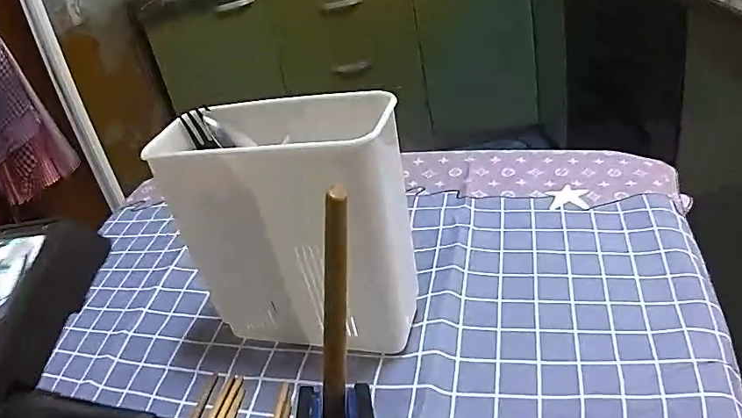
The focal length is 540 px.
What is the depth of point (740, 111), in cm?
65.7
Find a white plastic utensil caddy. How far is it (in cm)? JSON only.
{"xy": [248, 210], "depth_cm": 29.9}
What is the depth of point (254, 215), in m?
0.30
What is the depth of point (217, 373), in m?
0.37
